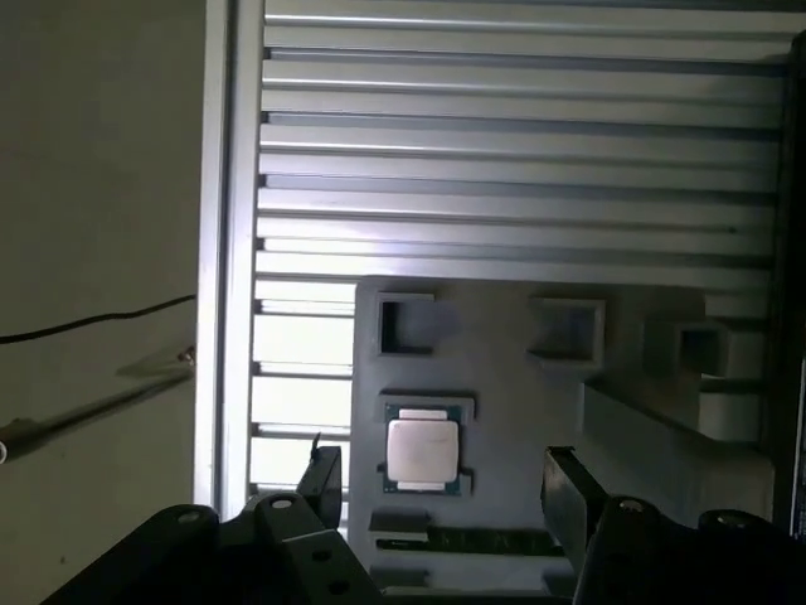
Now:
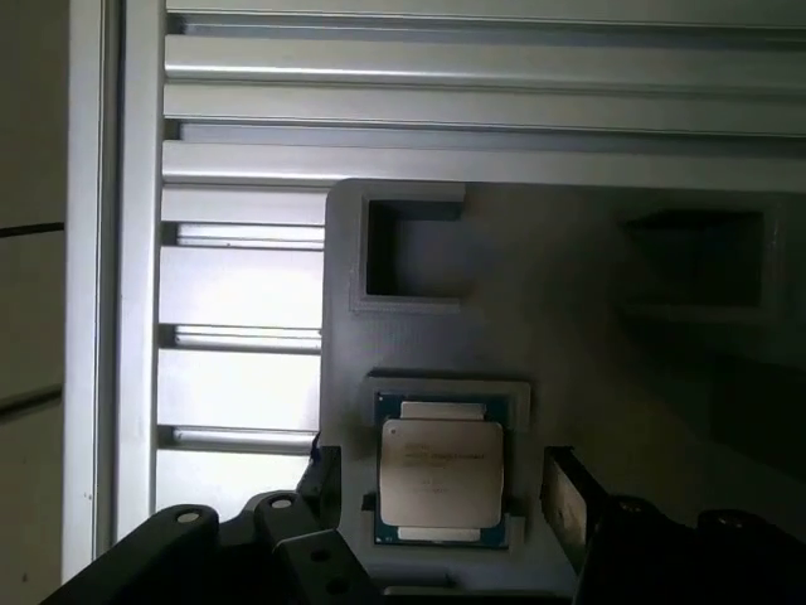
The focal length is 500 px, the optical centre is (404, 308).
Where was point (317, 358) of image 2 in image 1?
[350, 382]
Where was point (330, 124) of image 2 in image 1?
[357, 241]
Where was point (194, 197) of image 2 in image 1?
[274, 285]
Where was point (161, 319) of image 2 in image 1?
[254, 358]
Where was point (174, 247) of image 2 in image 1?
[260, 315]
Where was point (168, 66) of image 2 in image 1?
[259, 206]
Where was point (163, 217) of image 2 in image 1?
[255, 296]
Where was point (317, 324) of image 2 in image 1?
[350, 361]
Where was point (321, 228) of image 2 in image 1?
[352, 304]
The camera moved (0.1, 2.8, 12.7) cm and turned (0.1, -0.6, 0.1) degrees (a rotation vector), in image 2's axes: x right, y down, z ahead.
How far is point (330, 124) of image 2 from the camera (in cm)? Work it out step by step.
Match in image 1: (357, 241)
Lens distortion: small
With the camera's turn undone = (357, 241) rotated by (-0.1, 0.6, -0.1) degrees = (362, 242)
Disparity in y = 242 - 124 = 118 px
Pixels from centre = 242 - 308 = -66 px
Depth = (focal length * move down - pixels from centre * move ahead) / disparity = (500 * 2.8 - (-66) * 12.7) / 118 = (1400 - (-838.2)) / 118 = 2238.2 / 118 = 19.0 cm
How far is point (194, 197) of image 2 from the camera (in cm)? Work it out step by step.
Match in image 1: (274, 285)
Lens distortion: small
With the camera's turn undone = (274, 285) rotated by (-0.1, 0.6, -0.1) degrees = (280, 286)
Disparity in y = 286 - 197 = 89 px
Pixels from centre = 286 - 308 = -22 px
Depth = (focal length * move down - pixels from centre * move ahead) / disparity = (500 * 2.8 - (-22) * 12.7) / 89 = (1400 - (-279.4)) / 89 = 1679.4 / 89 = 18.9 cm
